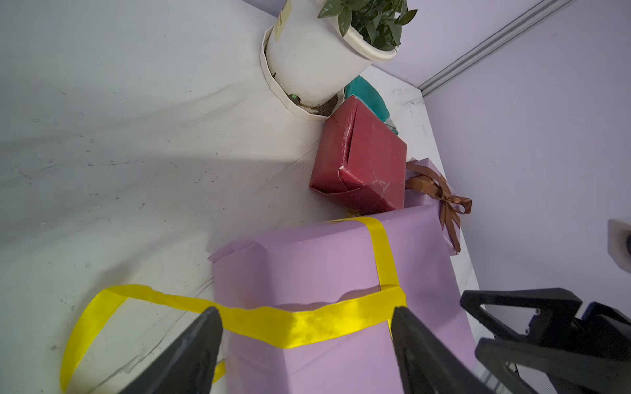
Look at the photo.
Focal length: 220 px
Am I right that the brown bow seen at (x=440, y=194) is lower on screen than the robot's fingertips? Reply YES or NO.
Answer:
NO.
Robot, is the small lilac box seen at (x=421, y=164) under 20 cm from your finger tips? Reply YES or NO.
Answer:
NO.
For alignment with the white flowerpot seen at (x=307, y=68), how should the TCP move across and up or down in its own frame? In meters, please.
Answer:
0.005 m left, then 0.096 m up.
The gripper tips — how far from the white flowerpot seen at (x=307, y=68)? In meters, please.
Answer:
0.300 m.
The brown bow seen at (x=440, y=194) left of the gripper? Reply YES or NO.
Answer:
NO.
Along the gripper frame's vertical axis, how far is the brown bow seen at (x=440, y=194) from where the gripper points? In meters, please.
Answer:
0.094 m down.
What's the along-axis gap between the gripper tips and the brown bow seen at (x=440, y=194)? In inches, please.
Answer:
11.7 in.
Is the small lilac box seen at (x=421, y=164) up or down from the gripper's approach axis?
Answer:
Down.
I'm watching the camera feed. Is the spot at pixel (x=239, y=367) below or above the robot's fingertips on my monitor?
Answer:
Below.
